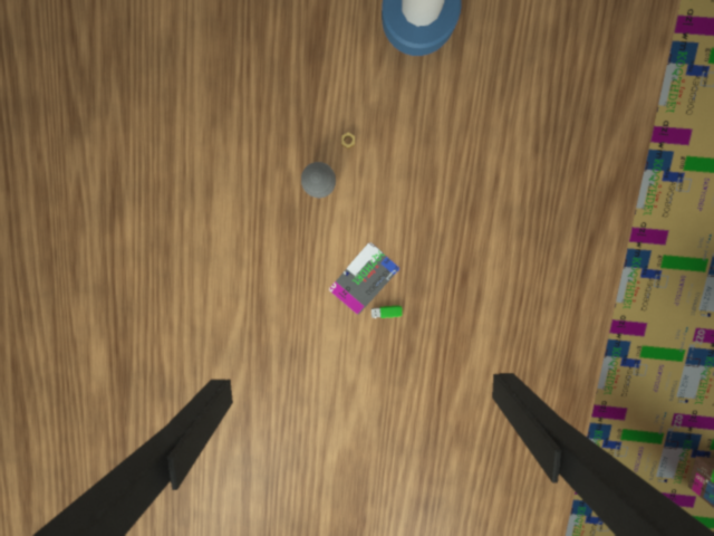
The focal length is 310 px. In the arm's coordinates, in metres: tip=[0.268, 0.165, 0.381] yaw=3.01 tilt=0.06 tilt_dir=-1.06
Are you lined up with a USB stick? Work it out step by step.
USB stick: at (387, 312)
Where the gripper would land: (367, 274)
Offset right in the image ≈ 0.026 m
Offset up in the image ≈ -0.051 m
Image right, in the arm's axes = (cos(yaw), sin(yaw)) = (cos(3.01), sin(3.01)) = (-0.991, 0.131)
Image up, in the arm's axes = (-sin(yaw), cos(yaw)) = (-0.131, -0.991)
Move = offset right × image right + offset up × image up = 0.026 × (-0.991, 0.131) + (-0.051) × (-0.131, -0.991) = (-0.019, 0.054) m
Goal = tip + move = (0.268, 0.165) + (-0.019, 0.054) = (0.249, 0.219) m
Length of the move = √((-0.019)² + 0.054²) = 0.057 m
Lined up (within 0.02 m)? 0.057 ≥ 0.02, so no
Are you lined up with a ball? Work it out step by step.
Ball: at (318, 180)
Where the gripper would land: (367, 274)
Offset right in the image ≈ -0.054 m
Offset up in the image ≈ 0.119 m
Image right, in the arm's axes = (cos(yaw), sin(yaw)) = (cos(3.01), sin(3.01)) = (-0.991, 0.131)
Image up, in the arm's axes = (-sin(yaw), cos(yaw)) = (-0.131, -0.991)
Move = offset right × image right + offset up × image up = -0.054 × (-0.991, 0.131) + 0.119 × (-0.131, -0.991) = (0.038, -0.125) m
Goal = tip + move = (0.268, 0.165) + (0.038, -0.125) = (0.306, 0.040) m
Length of the move = √(0.038² + (-0.125)²) = 0.131 m
Lined up (within 0.02 m)? 0.131 ≥ 0.02, so no
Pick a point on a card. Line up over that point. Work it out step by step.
Card: at (364, 278)
Where the gripper would land: (367, 274)
Offset right in the image ≈ -0.004 m
Offset up in the image ≈ -0.006 m
Image right, in the arm's axes = (cos(yaw), sin(yaw)) = (cos(3.01), sin(3.01)) = (-0.991, 0.131)
Image up, in the arm's axes = (-sin(yaw), cos(yaw)) = (-0.131, -0.991)
Move = offset right × image right + offset up × image up = -0.004 × (-0.991, 0.131) + (-0.006) × (-0.131, -0.991) = (0.005, 0.005) m
Goal = tip + move = (0.268, 0.165) + (0.005, 0.005) = (0.273, 0.170) m
Length of the move = √(0.005² + 0.005²) = 0.007 m
Lined up before moving (within 0.02 m)? 0.007 < 0.02, so yes
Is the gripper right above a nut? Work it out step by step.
Nut: at (345, 136)
Where the gripper would land: (367, 274)
Offset right in the image ≈ -0.023 m
Offset up in the image ≈ 0.174 m
Image right, in the arm's axes = (cos(yaw), sin(yaw)) = (cos(3.01), sin(3.01)) = (-0.991, 0.131)
Image up, in the arm's axes = (-sin(yaw), cos(yaw)) = (-0.131, -0.991)
Move = offset right × image right + offset up × image up = -0.023 × (-0.991, 0.131) + 0.174 × (-0.131, -0.991) = (0.000, -0.175) m
Goal = tip + move = (0.268, 0.165) + (0.000, -0.175) = (0.268, -0.010) m
Length of the move = √(0.000² + (-0.175)²) = 0.175 m
Lined up (within 0.02 m)? 0.175 ≥ 0.02, so no
